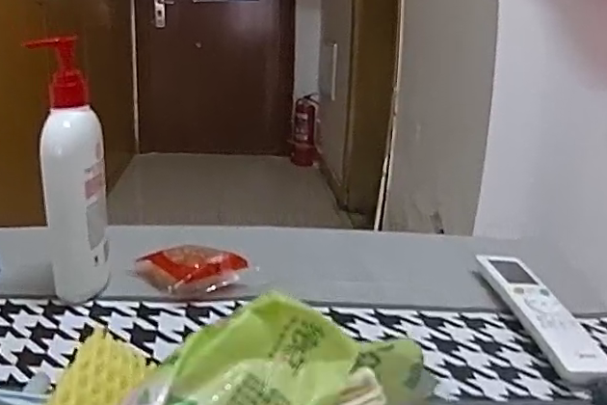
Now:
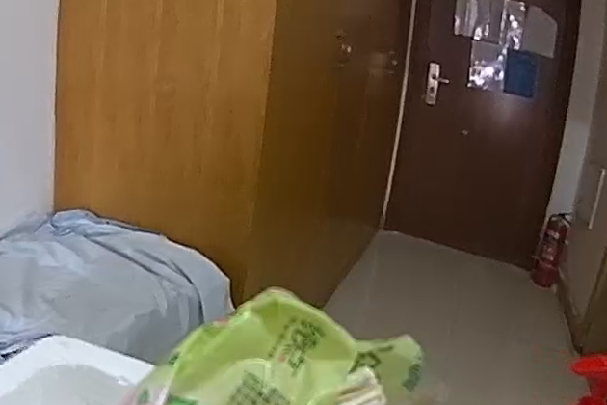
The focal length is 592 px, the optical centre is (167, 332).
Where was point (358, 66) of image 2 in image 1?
[68, 1]
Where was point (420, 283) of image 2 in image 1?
[178, 188]
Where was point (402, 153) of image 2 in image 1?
[142, 78]
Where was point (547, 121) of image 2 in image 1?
[278, 15]
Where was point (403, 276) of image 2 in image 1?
[160, 186]
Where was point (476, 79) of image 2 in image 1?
out of view
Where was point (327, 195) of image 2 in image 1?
hidden
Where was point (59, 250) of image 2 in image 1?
out of view
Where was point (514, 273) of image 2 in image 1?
[272, 161]
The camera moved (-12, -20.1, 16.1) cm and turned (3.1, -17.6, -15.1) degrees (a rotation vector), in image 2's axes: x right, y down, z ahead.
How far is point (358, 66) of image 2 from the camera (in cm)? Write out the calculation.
In image 1: (68, 1)
Lens distortion: too large to triangulate
Estimated depth ≈ 200.2 cm
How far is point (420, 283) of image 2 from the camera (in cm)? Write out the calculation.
In image 1: (178, 188)
Lens distortion: too large to triangulate
Estimated depth ≈ 286.4 cm
